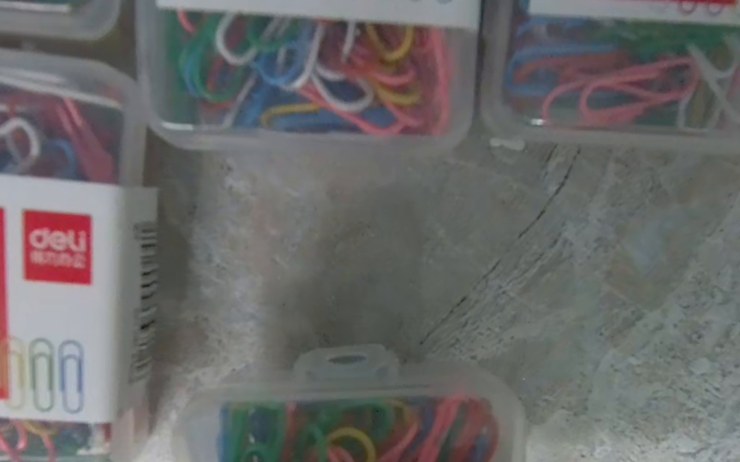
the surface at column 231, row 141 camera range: 10 cm
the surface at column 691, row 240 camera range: 12 cm
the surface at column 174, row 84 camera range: 9 cm
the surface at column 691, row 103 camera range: 10 cm
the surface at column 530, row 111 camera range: 10 cm
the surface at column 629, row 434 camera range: 12 cm
